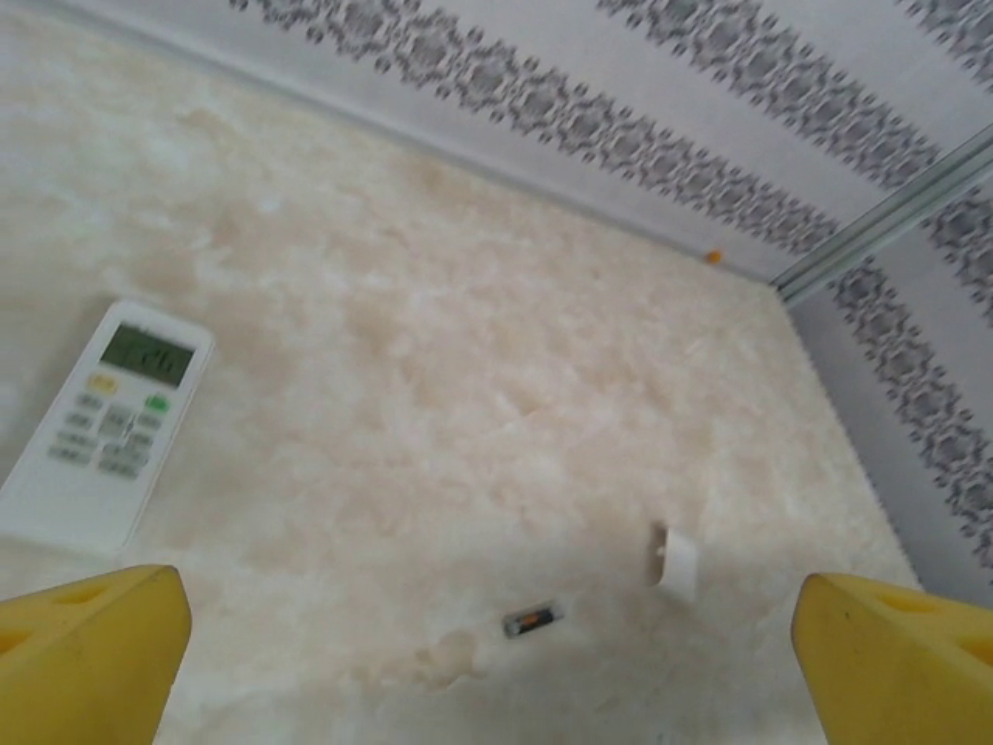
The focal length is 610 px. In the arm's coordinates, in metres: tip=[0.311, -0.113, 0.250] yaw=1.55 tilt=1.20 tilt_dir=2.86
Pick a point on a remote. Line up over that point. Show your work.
Remote: at (78, 488)
Spot straight below the gripper: below the picture
Gap right in the picture ≈ -0.075 m
Gap up in the picture ≈ 0.094 m
Picture right, in the arm's axes = (cos(yaw), sin(yaw)) = (cos(1.55), sin(1.55)) = (0.021, 1.000)
Picture up, in the arm's axes = (-sin(yaw), cos(yaw)) = (-1.000, 0.021)
Move = gap right × picture right + gap up × picture up = -0.075 × (0.021, 1.000) + 0.094 × (-1.000, 0.021) = (-0.096, -0.073) m
New position = tip + move = (0.311, -0.113) + (-0.096, -0.073) = (0.215, -0.186) m
Distance to move = √((-0.096)² + (-0.073)²) = 0.121 m
Lined up before moving (within 0.02 m)? 0.121 ≥ 0.02, so no
